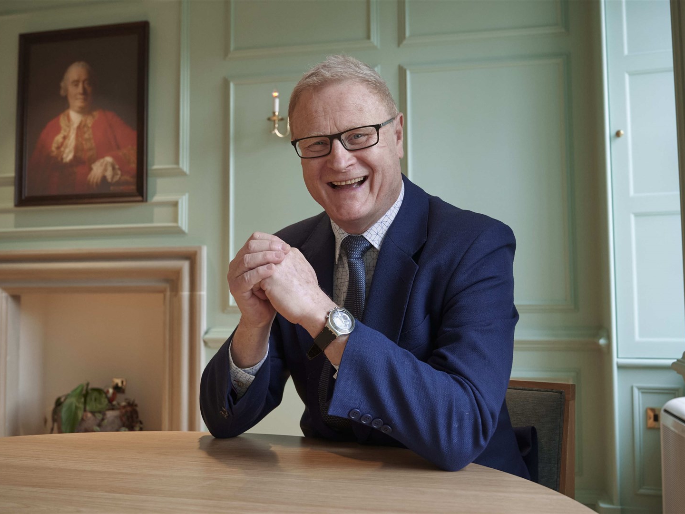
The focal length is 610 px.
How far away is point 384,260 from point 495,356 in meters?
0.33

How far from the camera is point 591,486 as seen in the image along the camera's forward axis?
3.02 meters

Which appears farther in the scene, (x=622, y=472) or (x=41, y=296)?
(x=41, y=296)

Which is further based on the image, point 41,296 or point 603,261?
point 41,296

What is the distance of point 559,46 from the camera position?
10.3 ft

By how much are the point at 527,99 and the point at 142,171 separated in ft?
7.12

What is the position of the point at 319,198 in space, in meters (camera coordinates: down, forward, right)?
(-0.14, 1.44, -0.06)

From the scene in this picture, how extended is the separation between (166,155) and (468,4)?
1885 mm

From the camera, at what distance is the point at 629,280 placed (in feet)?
9.45

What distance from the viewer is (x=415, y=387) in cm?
104

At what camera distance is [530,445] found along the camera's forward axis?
4.66 feet

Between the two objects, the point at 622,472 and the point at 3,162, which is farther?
the point at 3,162

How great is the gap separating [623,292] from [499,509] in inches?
92.5

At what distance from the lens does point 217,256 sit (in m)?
3.44

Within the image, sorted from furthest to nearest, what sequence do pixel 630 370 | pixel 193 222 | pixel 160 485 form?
pixel 193 222
pixel 630 370
pixel 160 485

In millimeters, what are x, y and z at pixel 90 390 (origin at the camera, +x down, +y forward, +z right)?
(812, 3633, -1531)

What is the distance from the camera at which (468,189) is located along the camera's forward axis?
3.20m

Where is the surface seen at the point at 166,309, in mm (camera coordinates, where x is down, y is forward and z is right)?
(305, 3492, -1024)

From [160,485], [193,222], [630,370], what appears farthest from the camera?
[193,222]

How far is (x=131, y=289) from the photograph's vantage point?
3.56 metres

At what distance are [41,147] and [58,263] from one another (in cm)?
73

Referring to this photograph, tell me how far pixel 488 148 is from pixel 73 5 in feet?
8.80

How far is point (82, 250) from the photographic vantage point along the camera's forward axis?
3552mm
